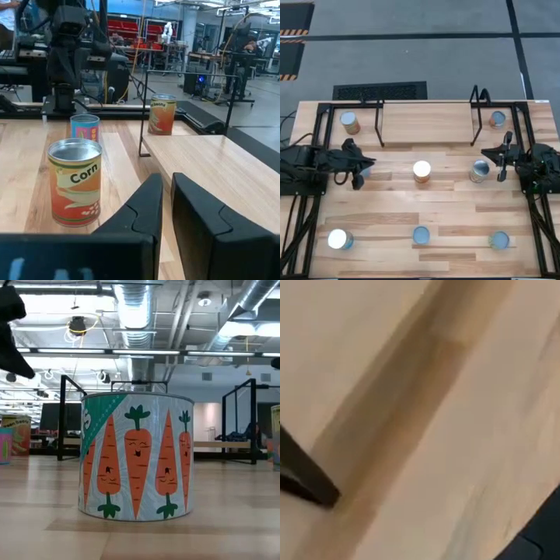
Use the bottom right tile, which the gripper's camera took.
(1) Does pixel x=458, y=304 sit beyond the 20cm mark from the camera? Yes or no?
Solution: yes
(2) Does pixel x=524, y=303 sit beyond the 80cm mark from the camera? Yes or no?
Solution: no
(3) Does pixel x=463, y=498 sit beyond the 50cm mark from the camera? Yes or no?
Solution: no
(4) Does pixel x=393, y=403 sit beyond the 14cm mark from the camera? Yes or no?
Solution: yes
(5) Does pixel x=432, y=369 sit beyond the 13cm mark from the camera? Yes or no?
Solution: yes
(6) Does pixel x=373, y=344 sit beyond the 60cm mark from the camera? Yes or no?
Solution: no
